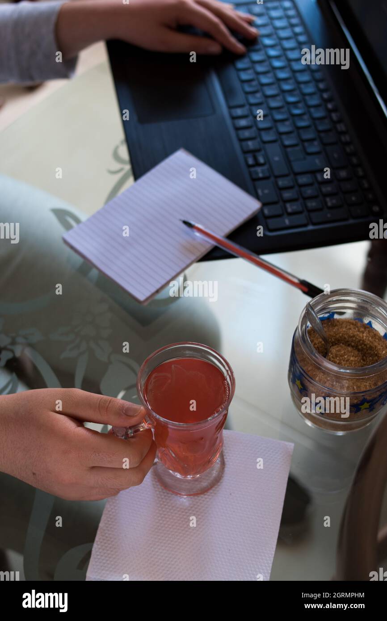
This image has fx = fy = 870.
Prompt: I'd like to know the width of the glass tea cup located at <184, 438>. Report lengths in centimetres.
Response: 8.6

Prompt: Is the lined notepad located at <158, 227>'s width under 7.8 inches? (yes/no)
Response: yes

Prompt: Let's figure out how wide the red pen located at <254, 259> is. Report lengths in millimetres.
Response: 8

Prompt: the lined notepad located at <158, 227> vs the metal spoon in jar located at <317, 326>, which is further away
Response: lined notepad

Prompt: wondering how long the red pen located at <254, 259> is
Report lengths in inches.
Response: 5.5

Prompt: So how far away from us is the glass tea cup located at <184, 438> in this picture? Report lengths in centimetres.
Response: 65.4

